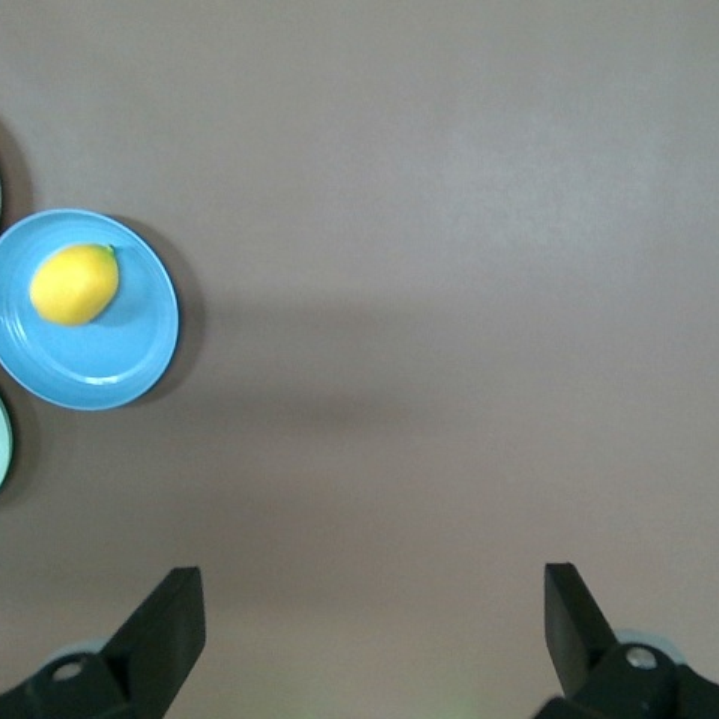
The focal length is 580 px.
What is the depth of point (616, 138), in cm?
55.1
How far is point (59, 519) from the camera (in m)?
0.641
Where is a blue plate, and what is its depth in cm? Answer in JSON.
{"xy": [98, 361], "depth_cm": 59.2}
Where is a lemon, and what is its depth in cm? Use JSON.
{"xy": [74, 283], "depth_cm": 51.3}
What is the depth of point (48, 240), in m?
0.570
